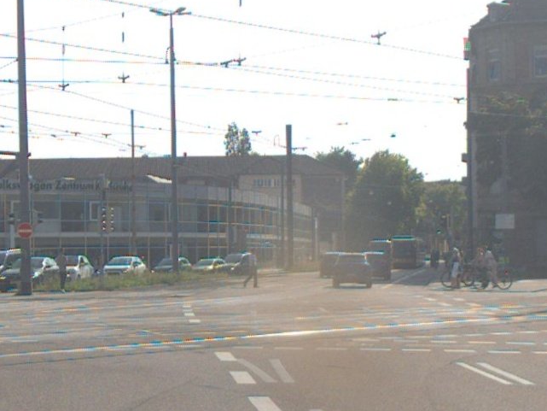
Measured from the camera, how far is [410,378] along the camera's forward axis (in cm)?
1825

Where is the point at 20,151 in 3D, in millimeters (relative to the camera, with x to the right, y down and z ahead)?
(-9983, -2020, 53825)

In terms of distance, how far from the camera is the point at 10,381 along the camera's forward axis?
55.1ft

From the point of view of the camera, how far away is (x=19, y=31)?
5391cm

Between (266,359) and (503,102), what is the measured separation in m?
63.1

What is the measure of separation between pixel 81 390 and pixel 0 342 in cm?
847

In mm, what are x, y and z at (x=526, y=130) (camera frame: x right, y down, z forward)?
(14371, -4046, 80266)

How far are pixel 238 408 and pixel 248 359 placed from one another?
557 cm

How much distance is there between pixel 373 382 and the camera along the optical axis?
57.2ft

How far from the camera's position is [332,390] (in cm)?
1640

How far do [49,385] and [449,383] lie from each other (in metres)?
4.93

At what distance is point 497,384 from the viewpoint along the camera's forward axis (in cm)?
1723

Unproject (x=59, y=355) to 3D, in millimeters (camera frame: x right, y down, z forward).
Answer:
(-3238, 2142, 20588)

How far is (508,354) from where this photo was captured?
21845 millimetres

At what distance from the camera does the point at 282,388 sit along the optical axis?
53.8 feet

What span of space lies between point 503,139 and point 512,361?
6170 centimetres

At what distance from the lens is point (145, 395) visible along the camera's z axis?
15400mm

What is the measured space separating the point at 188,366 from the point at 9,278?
41.6 meters
